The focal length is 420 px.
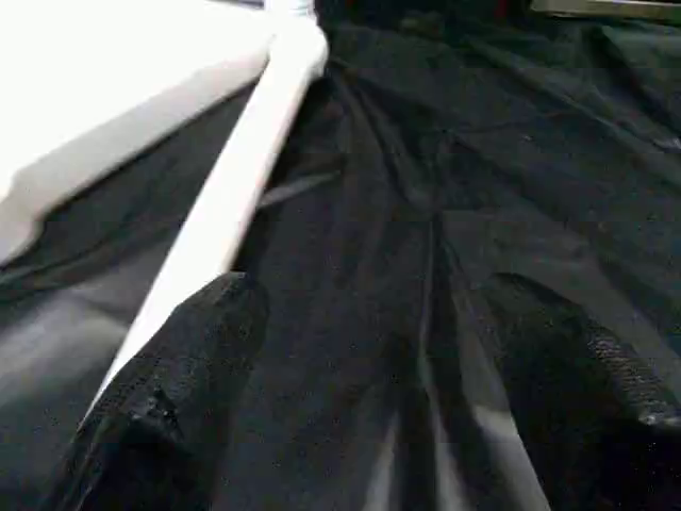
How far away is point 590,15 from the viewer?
1.631 feet

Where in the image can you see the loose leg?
[229,193]

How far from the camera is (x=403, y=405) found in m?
0.166

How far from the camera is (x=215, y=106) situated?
337 mm

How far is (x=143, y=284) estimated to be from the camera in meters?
0.206
